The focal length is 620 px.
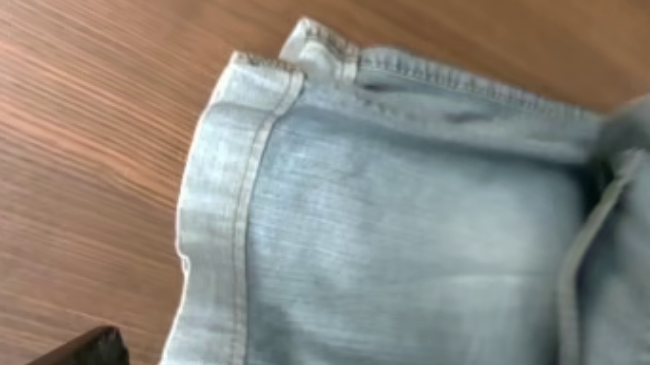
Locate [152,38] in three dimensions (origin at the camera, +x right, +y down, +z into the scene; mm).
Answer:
(-80, -69, 307)

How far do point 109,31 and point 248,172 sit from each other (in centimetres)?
9.1

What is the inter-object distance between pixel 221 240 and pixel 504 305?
15.8 cm

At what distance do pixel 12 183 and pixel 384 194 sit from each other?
0.558 feet

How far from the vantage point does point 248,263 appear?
1.036ft

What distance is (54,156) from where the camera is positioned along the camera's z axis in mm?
296

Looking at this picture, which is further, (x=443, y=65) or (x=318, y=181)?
(x=443, y=65)

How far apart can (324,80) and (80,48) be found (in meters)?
0.112

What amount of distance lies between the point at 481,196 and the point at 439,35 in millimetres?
96

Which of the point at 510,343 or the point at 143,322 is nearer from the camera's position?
the point at 143,322

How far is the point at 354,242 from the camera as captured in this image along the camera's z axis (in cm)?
32.8

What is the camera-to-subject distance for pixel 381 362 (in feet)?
1.087

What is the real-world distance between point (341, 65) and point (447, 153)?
0.250 ft

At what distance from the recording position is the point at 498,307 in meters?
0.340

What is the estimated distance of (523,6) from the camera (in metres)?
0.362

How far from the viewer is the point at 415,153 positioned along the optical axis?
1.102 feet

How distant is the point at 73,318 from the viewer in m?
0.299

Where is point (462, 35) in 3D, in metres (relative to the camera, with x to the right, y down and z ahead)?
(0.081, -0.086, 0.351)

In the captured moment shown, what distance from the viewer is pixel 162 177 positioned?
308 millimetres

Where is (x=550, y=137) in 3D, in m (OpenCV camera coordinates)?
(0.136, -0.027, 0.356)

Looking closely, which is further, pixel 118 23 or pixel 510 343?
pixel 510 343
